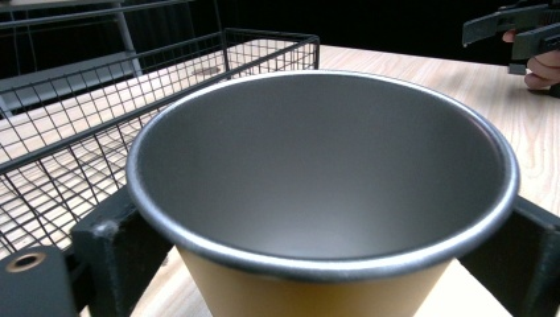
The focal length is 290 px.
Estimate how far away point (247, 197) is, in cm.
10.6
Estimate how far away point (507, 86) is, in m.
0.378
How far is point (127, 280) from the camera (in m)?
0.063
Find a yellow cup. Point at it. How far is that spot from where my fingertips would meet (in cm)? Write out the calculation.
Where the fingertips would meet: at (304, 177), depth ≈ 11.4 cm
Yellow cup: at (317, 198), depth ≈ 11.2 cm
Ahead = object depth - fingertip depth = 11.2 - 11.4 = -0.2 cm
Right of the fingertips ≈ 0.5 cm
Down from the fingertips ≈ 0.8 cm
Distance = √(ahead² + right² + down²) = √((-0.2)² + 0.5² + 0.8²) = 1.0 cm
